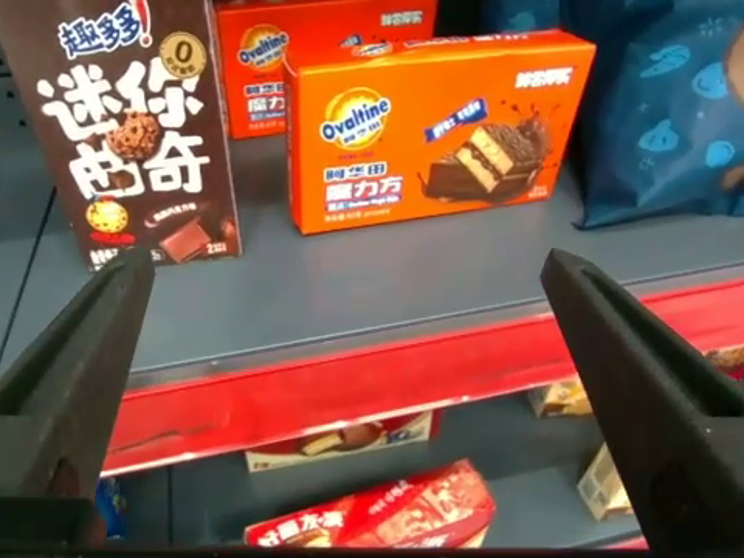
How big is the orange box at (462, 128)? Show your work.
Physical size ≈ 17.5 cm
Edge pixels: (288, 143), (573, 120)
Size in the image = sqrt((573 - 288)^2 + (143 - 120)^2) = 286 px
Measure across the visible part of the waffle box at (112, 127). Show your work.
Physical size ≈ 8.7 cm
Edge pixels: (38, 137), (223, 114)
Size in the image = sqrt((223 - 38)^2 + (137 - 114)^2) = 186 px
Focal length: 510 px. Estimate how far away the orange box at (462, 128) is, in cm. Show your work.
Distance from the camera = focal length * physical size / size in the image = 510 * 17.5 / 286 = 31.2 cm
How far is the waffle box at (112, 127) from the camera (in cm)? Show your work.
Distance from the camera = focal length * physical size / size in the image = 510 * 8.7 / 186 = 23.9 cm
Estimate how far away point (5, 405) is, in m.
0.08
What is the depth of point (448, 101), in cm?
28.4
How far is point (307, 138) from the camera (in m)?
0.28
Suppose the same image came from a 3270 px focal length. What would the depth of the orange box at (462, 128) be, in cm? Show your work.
Distance from the camera = focal length * physical size / size in the image = 3270 * 17.5 / 286 = 200.1 cm
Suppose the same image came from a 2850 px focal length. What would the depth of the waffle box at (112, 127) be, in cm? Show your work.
Distance from the camera = focal length * physical size / size in the image = 2850 * 8.7 / 186 = 133.3 cm
